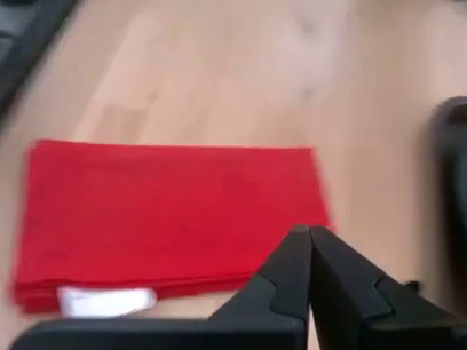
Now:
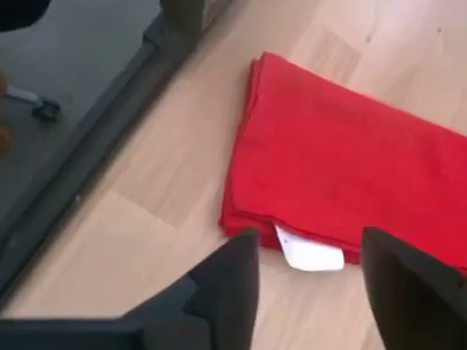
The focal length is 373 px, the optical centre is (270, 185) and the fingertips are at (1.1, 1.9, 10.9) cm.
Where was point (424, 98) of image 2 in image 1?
[220, 129]
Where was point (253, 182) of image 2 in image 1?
[39, 255]
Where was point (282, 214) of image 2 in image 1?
[75, 275]
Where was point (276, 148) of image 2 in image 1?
[62, 218]
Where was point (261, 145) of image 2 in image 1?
[41, 222]
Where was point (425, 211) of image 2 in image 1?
[237, 226]
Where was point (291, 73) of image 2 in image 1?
[70, 151]
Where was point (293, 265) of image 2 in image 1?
[89, 317]
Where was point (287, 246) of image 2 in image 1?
[82, 302]
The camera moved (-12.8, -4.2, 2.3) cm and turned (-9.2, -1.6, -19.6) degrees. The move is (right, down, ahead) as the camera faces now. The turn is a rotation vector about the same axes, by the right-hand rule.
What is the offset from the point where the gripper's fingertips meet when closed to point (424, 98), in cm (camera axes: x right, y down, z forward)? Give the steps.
In image 1: (220, 129)
Lens distortion: small
With the camera's turn undone = (220, 129) rotated by (9.2, 1.6, 19.6) degrees = (261, 55)
Parallax in x = 261 − 424 = -163 px
Pixels from centre = 261 − 270 = -9 px
Depth = (focal length × move right − pixels from centre × move ahead) ÷ parallax = (373 × (-12.8) − (-9) × 2.3) ÷ (-163) = (-4774.4 − (-20.7)) ÷ (-163) = -4753.7 ÷ (-163) = 29.2 cm
Right of the camera = (x − centre x) × depth ÷ focal length = (424 − 270) × 29.2 ÷ 373 = 12.1 cm
Down from the camera = (y − centre y) × depth ÷ focal length = (98 − 185) × 29.2 ÷ 373 = -6.8 cm
From the fingertips = (right, down, depth) − fingertips = (12.1, -6.8, 29.2) − (1.1, 1.9, 10.9) = (11.0, -8.7, 18.3) cm
Would the fingertips close on that exact spot? no
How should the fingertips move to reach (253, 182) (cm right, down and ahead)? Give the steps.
In image 1: (39, 255)
Lens distortion: small
With the camera's turn undone = (39, 255) rotated by (9.2, 1.6, 19.6) degrees = (53, 117)
Parallax in x = 53 − 253 = -200 px
Pixels from centre = 53 − 270 = -217 px
Depth = (focal length × move right − pixels from centre × move ahead) ÷ parallax = (373 × (-12.8) − (-217) × 2.3) ÷ (-200) = (-4774.4 − (-499.1)) ÷ (-200) = -4275.3 ÷ (-200) = 21.4 cm
Right of the camera = (x − centre x) × depth ÷ focal length = (253 − 270) × 21.4 ÷ 373 = -1.0 cm
Down from the camera = (y − centre y) × depth ÷ focal length = (182 − 185) × 21.4 ÷ 373 = -0.2 cm
From the fingertips = (right, down, depth) − fingertips = (-1.0, -0.2, 21.4) − (1.1, 1.9, 10.9) = (-2.1, -2.1, 10.5) cm
Would the fingertips close on that exact spot? no
